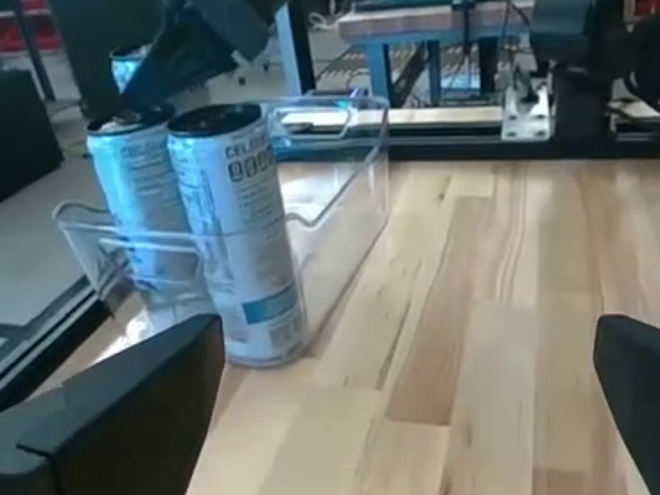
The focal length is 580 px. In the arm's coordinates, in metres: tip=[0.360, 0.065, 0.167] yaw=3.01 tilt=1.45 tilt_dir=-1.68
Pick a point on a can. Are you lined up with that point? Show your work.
Can: pixel (223, 156)
Where the gripper would land if lowered straight down: below the picture
Error right in the picture: about -0.091 m
Error up in the picture: about 0.205 m
Picture right, in the arm's axes = (cos(yaw), sin(yaw)) = (cos(3.01), sin(3.01)) = (-0.991, 0.131)
Picture up, in the arm's axes = (-sin(yaw), cos(yaw)) = (-0.131, -0.991)
Move = error right * picture right + error up * picture up = -0.091 * (-0.991, 0.131) + 0.205 * (-0.131, -0.991) = (0.063, -0.215) m
Goal = tip + move = (0.360, 0.065) + (0.063, -0.215) = (0.423, -0.150) m
Length of the move = sqrt(0.063^2 + (-0.215)^2) = 0.224 m
Lined up (within 0.02 m)? 0.224 >= 0.02, so no
